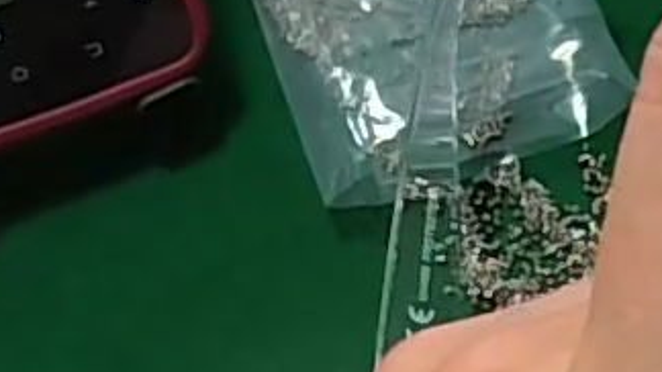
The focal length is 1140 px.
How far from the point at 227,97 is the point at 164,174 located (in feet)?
0.07

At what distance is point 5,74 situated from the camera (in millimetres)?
249

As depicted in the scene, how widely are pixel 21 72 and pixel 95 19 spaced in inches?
0.74

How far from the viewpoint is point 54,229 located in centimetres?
26.3

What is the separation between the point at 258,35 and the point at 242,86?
13mm

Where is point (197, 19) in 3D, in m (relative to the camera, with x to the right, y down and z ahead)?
(-0.029, -0.037, 0.254)

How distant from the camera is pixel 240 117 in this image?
0.890 feet

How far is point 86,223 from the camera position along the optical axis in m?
0.26

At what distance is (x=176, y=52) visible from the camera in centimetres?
25.5

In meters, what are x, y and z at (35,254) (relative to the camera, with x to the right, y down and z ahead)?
(-0.064, 0.015, 0.263)

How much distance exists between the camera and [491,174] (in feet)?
0.86

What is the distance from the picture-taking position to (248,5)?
0.28 metres

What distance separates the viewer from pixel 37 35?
0.25 m

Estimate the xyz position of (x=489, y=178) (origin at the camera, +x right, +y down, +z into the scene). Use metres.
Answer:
(0.036, -0.002, 0.261)

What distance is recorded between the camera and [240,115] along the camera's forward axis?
27.2 centimetres
